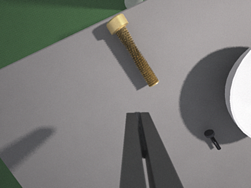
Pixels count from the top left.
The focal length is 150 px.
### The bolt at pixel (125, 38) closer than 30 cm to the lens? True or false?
True

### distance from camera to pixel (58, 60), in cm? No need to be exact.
Approximately 20 cm

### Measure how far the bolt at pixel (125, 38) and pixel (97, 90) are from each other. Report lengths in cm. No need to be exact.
Approximately 8 cm

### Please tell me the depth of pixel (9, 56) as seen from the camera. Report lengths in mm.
Approximately 816 mm

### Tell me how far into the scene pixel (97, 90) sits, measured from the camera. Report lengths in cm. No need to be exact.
Approximately 21 cm

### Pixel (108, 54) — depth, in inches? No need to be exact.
Approximately 8 in

